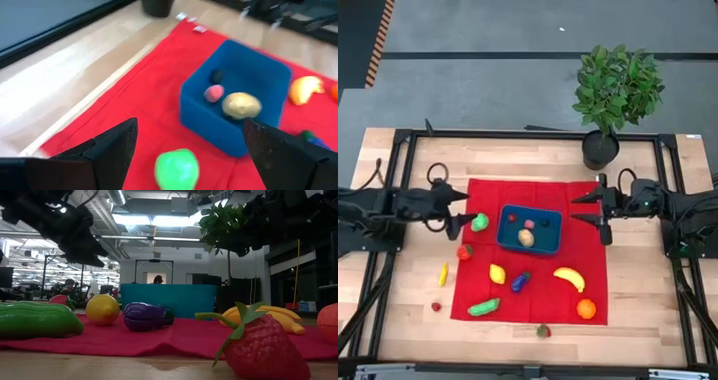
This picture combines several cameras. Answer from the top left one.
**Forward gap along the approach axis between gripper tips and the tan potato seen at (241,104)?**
14.8cm

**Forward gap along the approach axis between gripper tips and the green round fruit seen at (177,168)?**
4.7cm

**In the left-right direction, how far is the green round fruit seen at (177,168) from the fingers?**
0.3cm to the left

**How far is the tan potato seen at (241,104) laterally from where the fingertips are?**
9.9cm to the right

